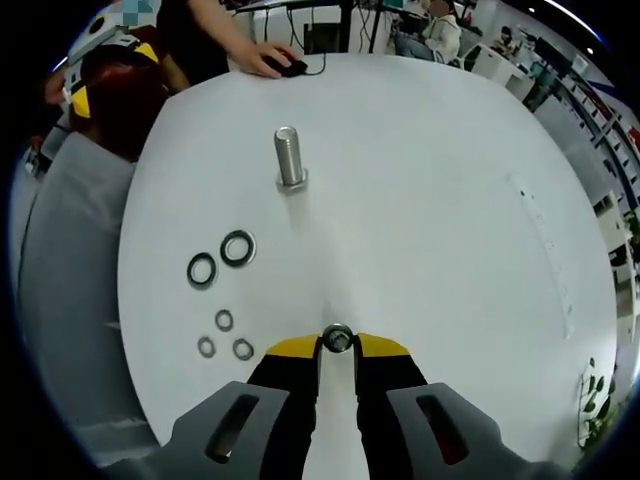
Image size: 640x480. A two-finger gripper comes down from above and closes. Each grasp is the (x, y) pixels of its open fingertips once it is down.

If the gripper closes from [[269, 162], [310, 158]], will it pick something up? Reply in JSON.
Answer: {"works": true}

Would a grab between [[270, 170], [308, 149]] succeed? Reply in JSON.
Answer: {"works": true}

